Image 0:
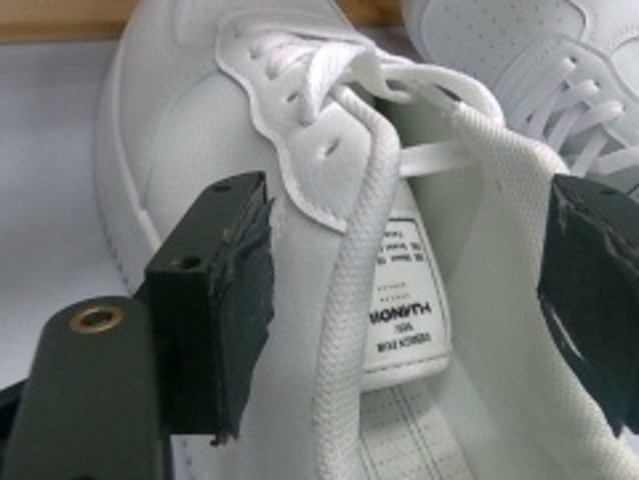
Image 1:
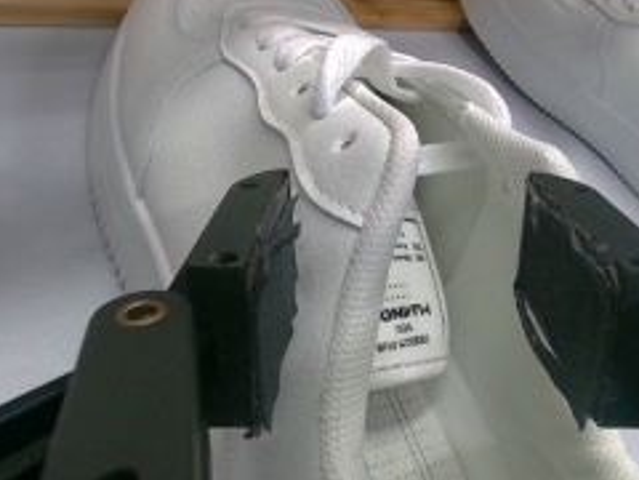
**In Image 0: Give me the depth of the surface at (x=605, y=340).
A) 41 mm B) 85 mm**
B) 85 mm

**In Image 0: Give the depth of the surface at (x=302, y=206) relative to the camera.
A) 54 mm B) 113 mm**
B) 113 mm

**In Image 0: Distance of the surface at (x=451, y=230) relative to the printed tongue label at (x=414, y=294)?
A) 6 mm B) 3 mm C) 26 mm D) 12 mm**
C) 26 mm

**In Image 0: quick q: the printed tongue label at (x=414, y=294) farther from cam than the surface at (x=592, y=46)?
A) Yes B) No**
B) No

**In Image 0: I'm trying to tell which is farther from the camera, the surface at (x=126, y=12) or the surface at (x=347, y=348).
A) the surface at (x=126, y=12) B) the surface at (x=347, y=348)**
A) the surface at (x=126, y=12)

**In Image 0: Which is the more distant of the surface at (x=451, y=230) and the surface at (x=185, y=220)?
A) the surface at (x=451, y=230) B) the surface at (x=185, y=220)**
A) the surface at (x=451, y=230)

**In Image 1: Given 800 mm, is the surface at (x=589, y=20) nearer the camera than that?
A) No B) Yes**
B) Yes

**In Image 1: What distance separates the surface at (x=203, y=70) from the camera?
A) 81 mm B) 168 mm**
B) 168 mm

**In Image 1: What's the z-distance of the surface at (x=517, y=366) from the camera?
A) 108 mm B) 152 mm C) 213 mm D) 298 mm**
B) 152 mm

